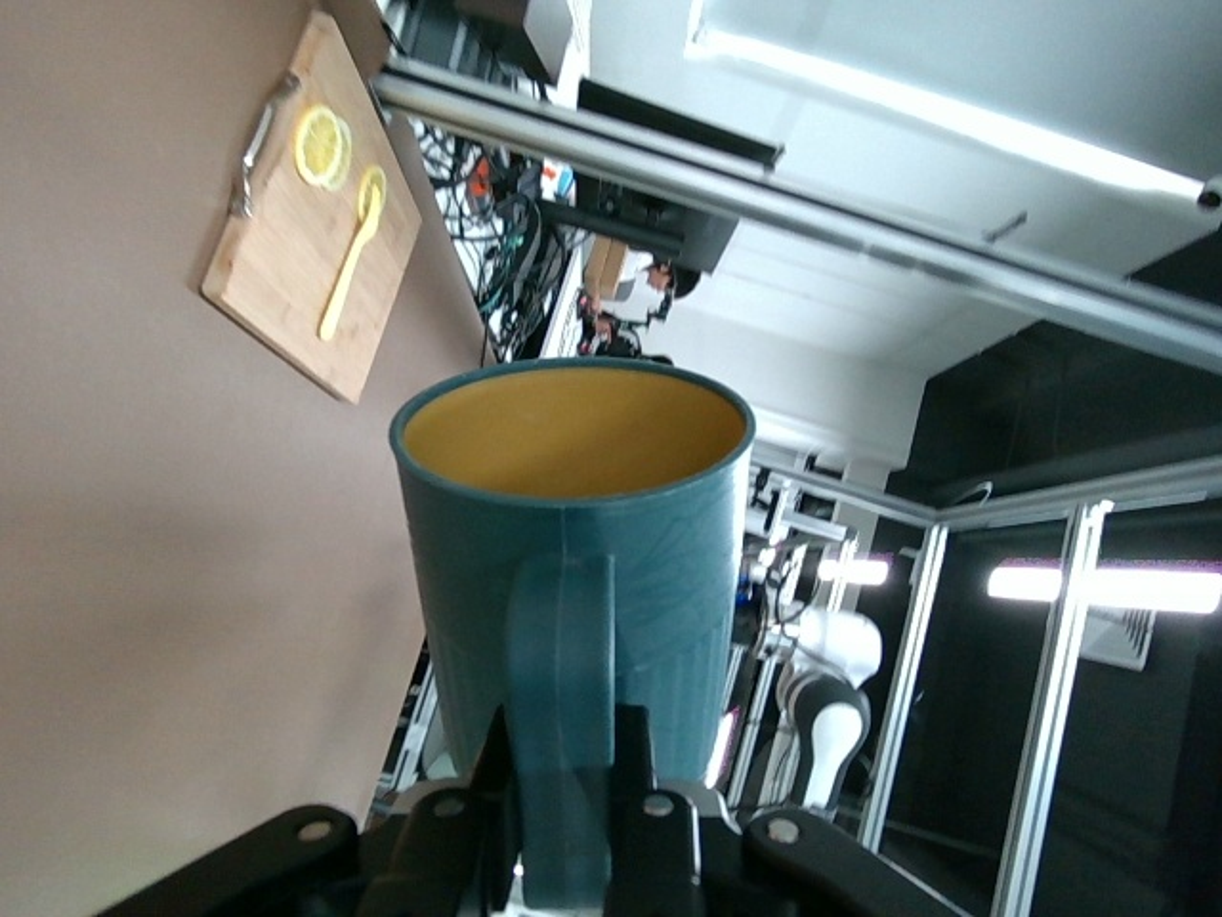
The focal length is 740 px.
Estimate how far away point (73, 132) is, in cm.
38.0
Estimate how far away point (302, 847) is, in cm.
10.5
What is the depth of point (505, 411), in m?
0.183
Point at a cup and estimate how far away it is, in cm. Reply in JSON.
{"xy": [608, 619], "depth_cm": 12.0}
